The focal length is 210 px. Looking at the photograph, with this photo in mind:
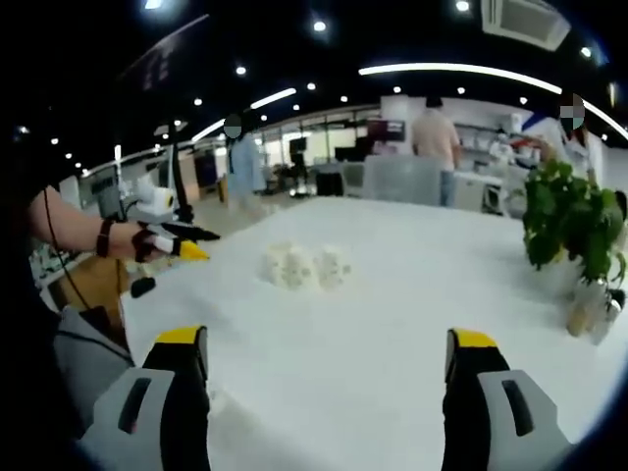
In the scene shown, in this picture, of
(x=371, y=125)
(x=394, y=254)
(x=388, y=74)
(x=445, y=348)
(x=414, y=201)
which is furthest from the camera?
(x=388, y=74)

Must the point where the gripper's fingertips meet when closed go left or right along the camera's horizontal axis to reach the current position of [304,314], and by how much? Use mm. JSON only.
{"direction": "left", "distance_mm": 48}

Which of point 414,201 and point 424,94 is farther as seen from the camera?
point 424,94

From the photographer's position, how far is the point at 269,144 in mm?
5520

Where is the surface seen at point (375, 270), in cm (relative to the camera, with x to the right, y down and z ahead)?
(12.1, 7.5, 48.5)

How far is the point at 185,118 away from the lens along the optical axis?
3827 mm

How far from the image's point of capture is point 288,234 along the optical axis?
2.470 ft

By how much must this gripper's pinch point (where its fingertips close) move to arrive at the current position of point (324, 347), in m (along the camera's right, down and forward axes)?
(-0.012, 0.113, 0.163)

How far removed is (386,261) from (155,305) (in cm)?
61.3

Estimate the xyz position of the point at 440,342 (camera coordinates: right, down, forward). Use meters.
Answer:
(0.182, 0.165, 0.263)

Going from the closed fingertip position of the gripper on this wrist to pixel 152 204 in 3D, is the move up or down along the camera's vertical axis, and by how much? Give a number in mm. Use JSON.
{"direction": "up", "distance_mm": 116}

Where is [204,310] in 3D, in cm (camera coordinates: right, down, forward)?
(-25.9, 15.5, 37.7)

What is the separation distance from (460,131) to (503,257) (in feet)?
15.647

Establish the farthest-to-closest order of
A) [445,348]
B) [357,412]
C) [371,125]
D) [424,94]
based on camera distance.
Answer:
[424,94] → [371,125] → [445,348] → [357,412]

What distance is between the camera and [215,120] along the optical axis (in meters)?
4.606

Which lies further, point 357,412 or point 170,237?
point 170,237

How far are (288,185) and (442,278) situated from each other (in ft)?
18.997

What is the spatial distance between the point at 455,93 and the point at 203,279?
18.552 feet

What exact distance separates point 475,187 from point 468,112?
2851 mm

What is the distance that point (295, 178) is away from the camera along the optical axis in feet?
18.481

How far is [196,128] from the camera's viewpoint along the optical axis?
4657 millimetres

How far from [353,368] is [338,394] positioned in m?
0.048

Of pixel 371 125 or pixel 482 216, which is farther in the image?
pixel 371 125

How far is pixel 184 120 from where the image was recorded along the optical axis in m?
3.888

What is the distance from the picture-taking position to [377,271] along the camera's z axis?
48.1cm

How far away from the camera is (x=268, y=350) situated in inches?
11.36

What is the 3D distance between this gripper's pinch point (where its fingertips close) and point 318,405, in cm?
17.0
